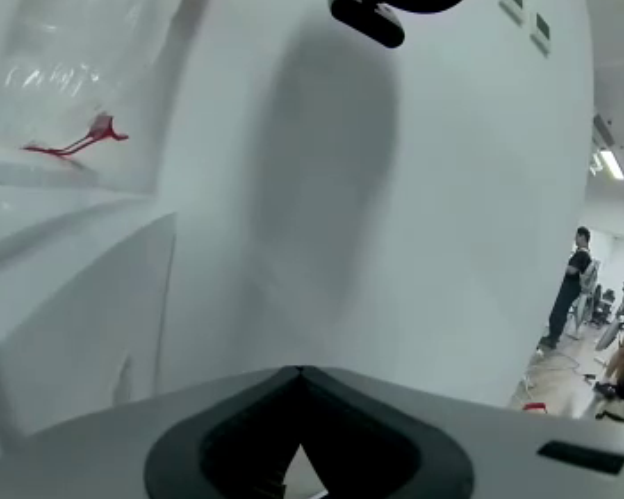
### Let me know the depth of point (361, 49). In cm, please. A rough figure will do. Number only.
31

### How far away does point (503, 353) sit from the point where this was shot? In cm, please. A rough figure will do. Number only.
60

### Say which is nearer to the lens: point (173, 161) or point (279, 298).
point (173, 161)

